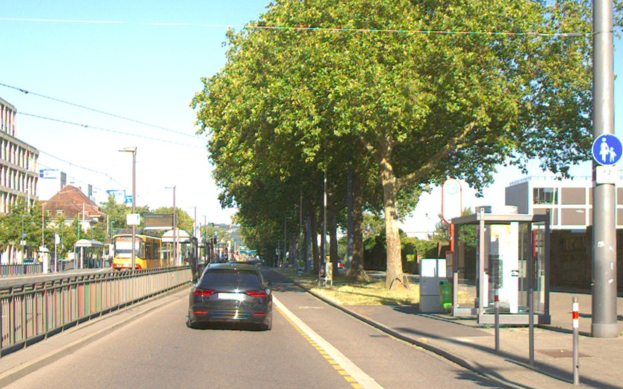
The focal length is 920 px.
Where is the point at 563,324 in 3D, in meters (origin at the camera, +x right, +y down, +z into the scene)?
(5.55, 2.73, 20.53)

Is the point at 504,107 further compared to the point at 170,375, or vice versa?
the point at 504,107

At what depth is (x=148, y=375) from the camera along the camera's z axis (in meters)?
11.7

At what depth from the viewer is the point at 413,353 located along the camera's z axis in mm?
15832

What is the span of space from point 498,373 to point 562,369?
1088 mm

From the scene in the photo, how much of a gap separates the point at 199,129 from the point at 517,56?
16097 millimetres

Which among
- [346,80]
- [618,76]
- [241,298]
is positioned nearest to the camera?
[241,298]

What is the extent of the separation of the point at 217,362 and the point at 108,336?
4.44m

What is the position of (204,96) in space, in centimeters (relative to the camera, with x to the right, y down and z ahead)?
(-471, -414, 4067)

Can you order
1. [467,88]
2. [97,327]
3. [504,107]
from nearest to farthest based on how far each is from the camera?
1. [97,327]
2. [504,107]
3. [467,88]

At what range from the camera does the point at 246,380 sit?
454 inches

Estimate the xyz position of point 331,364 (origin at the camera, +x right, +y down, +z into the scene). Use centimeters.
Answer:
(30, 243, 1380)

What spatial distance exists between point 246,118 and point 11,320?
2359cm

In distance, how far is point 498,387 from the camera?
38.6ft

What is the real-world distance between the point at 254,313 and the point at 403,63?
17310 mm

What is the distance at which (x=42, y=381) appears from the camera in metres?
10.8

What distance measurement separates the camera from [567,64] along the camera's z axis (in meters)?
38.4

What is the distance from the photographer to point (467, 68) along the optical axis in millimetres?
38347

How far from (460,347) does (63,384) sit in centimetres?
773

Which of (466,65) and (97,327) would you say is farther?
(466,65)

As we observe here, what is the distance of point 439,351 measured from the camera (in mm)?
16414

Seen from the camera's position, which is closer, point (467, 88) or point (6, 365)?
point (6, 365)

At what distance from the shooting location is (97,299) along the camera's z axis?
20.3 metres
